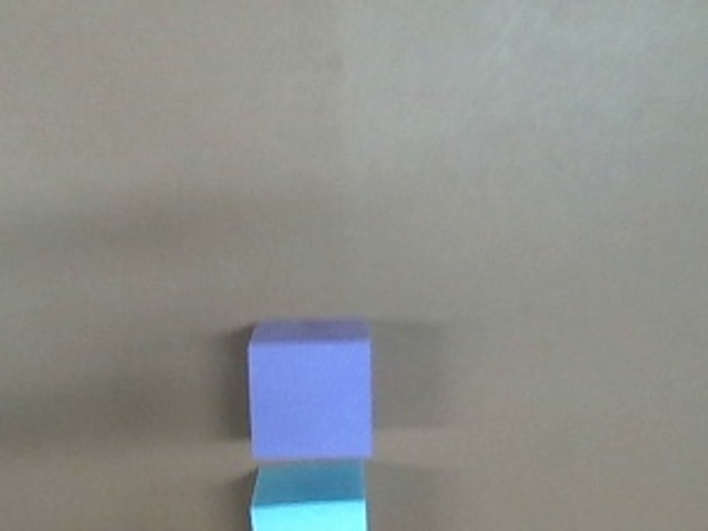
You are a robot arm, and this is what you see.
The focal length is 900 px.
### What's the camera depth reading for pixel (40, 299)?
493 millimeters.

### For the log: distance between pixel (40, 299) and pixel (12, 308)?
18 millimeters.

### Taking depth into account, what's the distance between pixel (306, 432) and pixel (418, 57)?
200 millimeters.

